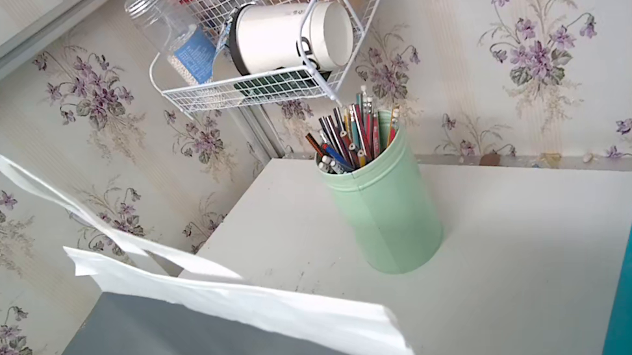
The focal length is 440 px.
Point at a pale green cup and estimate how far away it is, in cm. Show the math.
Location: (381, 195)
Edges: (351, 227), (426, 189)
Size in the image = √((426 - 351)² + (227 - 189)²) = 84 px
Actual size ≈ 9.3 cm
Distance = focal length · actual size / size in the image = 440 · 9.3 / 84 = 48.7 cm
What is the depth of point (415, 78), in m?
0.62
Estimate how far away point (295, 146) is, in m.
0.90
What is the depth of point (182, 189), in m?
0.81
